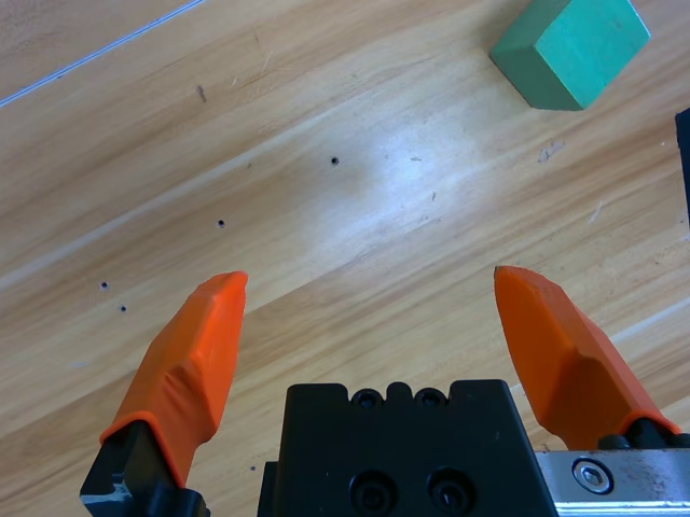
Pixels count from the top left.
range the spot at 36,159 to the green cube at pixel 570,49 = 0.245 m
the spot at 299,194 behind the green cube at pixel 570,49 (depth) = 0.044 m
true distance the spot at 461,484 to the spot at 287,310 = 0.188 m
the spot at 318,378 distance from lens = 0.264 m
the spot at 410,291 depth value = 0.253 m
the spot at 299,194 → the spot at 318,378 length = 0.116 m
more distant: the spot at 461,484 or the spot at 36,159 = the spot at 36,159
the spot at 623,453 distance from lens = 0.070 m
